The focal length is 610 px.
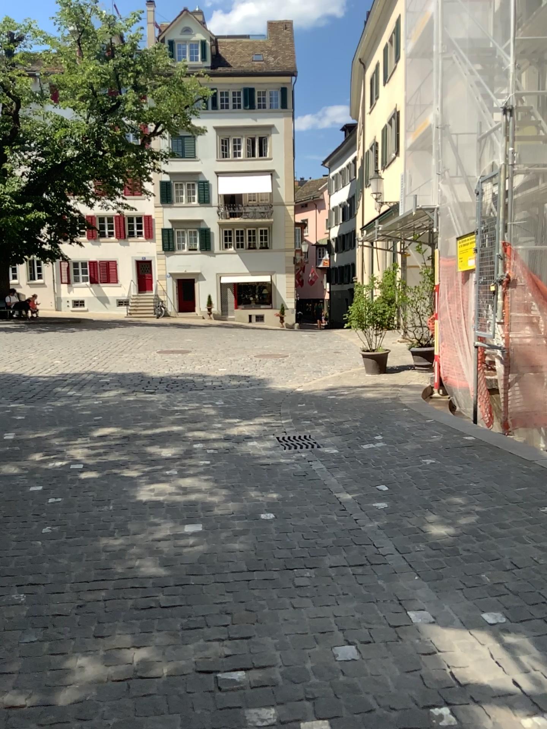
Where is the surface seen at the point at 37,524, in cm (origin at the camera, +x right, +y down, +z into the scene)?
(-144, 98, 368)

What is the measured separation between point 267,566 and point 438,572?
87 centimetres

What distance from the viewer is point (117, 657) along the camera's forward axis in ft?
7.68

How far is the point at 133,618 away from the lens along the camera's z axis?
2.63m

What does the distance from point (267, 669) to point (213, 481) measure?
234 cm

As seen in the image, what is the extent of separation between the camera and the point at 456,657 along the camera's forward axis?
2.35m

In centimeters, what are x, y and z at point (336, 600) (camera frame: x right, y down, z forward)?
(28, 110, 280)

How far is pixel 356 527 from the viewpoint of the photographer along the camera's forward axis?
3697mm

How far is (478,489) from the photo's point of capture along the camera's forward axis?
4.22 m

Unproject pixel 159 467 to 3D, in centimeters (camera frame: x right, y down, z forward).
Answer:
(-93, 84, 488)

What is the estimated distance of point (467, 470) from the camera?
4641mm

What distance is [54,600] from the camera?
9.12ft

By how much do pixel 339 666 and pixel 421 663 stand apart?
1.05ft

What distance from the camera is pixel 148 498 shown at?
4.16 m

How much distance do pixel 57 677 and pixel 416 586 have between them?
165 cm

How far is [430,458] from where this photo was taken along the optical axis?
4.97 metres

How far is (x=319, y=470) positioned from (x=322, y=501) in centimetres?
70
